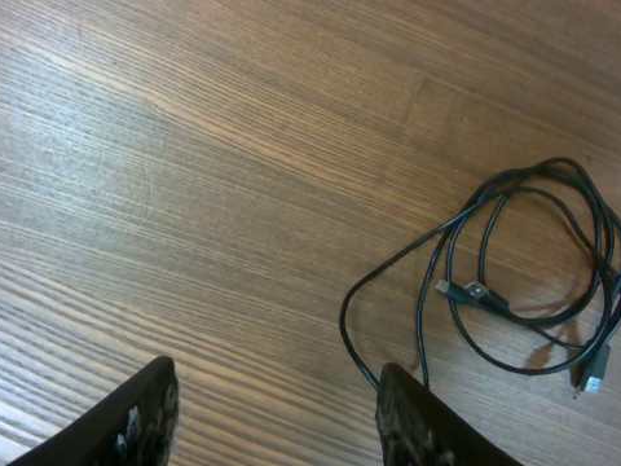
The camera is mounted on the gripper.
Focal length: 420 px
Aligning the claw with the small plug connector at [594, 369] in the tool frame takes 0.230 meters to the right and 0.152 meters down.
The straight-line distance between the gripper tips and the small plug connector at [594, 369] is 0.319 meters.
